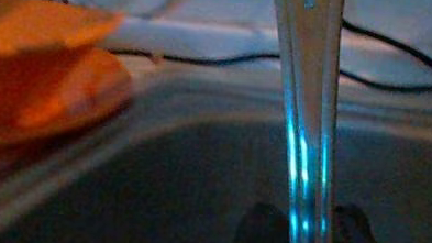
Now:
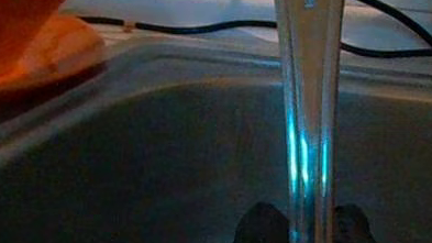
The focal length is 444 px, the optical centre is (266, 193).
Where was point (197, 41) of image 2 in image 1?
[219, 74]
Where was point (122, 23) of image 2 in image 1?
[151, 56]
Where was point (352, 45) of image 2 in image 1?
[367, 79]
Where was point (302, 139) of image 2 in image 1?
moved
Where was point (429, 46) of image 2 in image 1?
out of view
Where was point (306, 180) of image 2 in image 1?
moved
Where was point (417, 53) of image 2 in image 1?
out of view
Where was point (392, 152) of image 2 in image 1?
[406, 188]
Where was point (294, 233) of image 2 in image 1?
on the gripper
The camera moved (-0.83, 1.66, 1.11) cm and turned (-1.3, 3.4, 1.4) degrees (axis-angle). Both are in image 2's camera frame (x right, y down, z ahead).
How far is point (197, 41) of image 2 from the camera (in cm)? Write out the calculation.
Match in image 1: (219, 74)
Lens distortion: small
Without the rotation = (219, 74) rotated by (1.3, -3.4, -1.4) degrees = (189, 64)
Disparity in y = 64 - 41 = 23 px
Pixels from centre = 64 - 193 = -129 px
Depth = (focal length × move down - pixels from centre × move ahead) / disparity = (444 × 1.66 - (-129) × 1.11) / 23 = (737.04 - (-143.19)) / 23 = 880.23 / 23 = 38.3 cm
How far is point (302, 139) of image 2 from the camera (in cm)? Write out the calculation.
Match in image 1: it moved, so can't triangulate
Depth ≈ 8.1 cm
